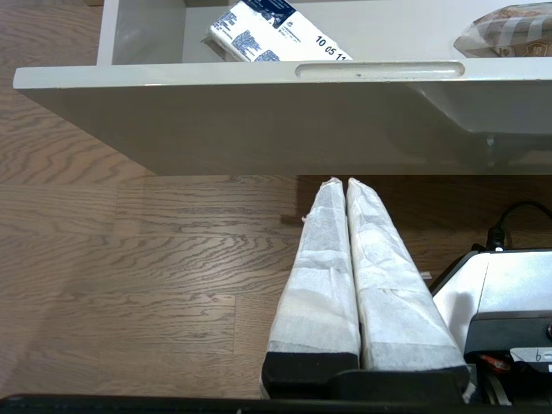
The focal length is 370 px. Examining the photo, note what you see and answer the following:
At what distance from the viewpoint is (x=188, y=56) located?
53.0 centimetres

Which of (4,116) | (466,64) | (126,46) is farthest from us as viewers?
(4,116)

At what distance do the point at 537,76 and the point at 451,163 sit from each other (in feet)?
0.604

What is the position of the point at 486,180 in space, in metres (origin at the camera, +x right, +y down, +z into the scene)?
(0.479, -0.061, 0.808)

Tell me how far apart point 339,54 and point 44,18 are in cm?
100.1

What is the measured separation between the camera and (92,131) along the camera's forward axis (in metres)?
0.380

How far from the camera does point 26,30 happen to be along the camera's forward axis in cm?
108.9

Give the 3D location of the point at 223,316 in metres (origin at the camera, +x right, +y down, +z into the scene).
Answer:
(-0.113, 0.242, 0.837)

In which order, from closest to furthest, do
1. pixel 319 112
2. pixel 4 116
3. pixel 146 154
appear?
pixel 319 112 < pixel 146 154 < pixel 4 116

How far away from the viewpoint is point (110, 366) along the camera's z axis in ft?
2.809

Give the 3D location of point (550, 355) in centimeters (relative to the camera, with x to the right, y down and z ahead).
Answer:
(41.1, 22.3, 51.6)

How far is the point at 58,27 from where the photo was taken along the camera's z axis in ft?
3.526

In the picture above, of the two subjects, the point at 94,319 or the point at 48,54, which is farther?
the point at 48,54

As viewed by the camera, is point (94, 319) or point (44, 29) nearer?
point (94, 319)

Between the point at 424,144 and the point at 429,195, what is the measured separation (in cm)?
49.7

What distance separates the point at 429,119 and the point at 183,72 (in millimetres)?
205

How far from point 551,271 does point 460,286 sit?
139 millimetres

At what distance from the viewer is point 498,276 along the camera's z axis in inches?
21.37

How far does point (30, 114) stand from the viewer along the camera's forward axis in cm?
103.0

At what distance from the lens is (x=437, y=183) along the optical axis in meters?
0.822

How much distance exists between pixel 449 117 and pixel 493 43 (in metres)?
0.214

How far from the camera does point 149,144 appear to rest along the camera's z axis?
16.05 inches

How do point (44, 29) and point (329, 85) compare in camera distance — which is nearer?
point (329, 85)
